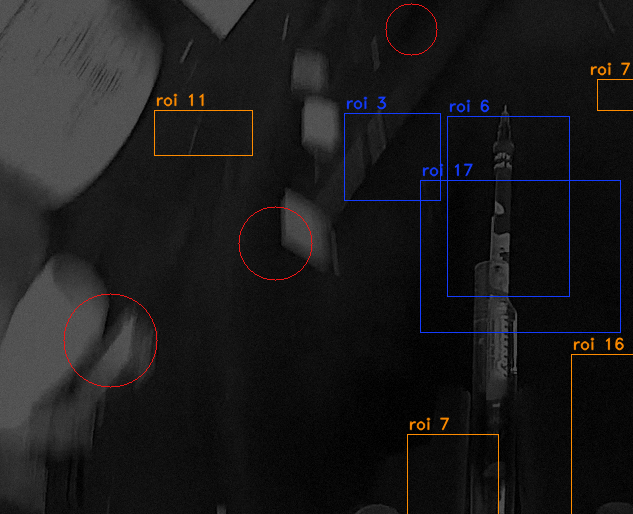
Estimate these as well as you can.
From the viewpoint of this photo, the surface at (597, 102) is 15 centimeters away.
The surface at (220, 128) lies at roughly 21 centimeters from the camera.
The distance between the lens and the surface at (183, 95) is 22 centimeters.
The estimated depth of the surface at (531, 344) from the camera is 13 centimeters.
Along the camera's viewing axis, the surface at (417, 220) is 16 centimeters out.
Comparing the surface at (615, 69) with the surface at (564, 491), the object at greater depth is the surface at (615, 69).
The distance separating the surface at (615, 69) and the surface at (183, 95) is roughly 16 centimeters.
